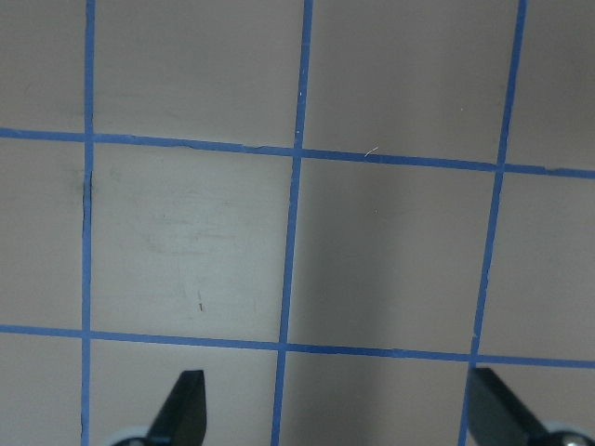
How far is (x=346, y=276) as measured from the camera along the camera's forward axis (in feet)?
1.716

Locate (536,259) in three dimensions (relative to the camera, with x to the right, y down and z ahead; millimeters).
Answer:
(288, 46, 525)

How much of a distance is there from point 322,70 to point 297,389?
38.9cm

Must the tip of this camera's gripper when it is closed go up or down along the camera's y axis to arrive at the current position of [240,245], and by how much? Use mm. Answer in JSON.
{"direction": "up", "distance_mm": 30}

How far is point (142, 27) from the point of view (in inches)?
18.89

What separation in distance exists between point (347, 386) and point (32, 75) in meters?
0.523

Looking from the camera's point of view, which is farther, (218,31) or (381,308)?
(381,308)

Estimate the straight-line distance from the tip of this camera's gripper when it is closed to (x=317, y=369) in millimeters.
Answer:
398

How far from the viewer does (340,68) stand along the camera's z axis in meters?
0.491

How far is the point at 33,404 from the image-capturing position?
0.536 meters

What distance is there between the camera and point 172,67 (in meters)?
0.486

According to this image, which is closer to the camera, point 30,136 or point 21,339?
point 30,136

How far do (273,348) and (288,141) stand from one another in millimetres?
254

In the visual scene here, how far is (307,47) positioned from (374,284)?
289 mm

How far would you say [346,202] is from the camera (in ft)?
1.677

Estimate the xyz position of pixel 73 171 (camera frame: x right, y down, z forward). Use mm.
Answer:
(-265, -59, 499)

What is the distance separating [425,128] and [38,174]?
17.84 inches

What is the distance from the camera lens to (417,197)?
51.2 centimetres

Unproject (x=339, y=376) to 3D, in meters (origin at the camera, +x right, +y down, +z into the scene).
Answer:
(0.048, 0.194, 0.540)

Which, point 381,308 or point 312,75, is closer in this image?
point 312,75

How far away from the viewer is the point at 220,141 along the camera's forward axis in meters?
0.499

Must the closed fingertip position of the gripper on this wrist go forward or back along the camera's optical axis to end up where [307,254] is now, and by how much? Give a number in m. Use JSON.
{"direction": "forward", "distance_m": 0.358}

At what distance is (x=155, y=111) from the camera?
1.615 feet

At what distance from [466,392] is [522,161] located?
0.296m

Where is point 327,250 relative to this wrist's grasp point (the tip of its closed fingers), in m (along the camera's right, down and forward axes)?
(0.020, -0.025, 0.358)
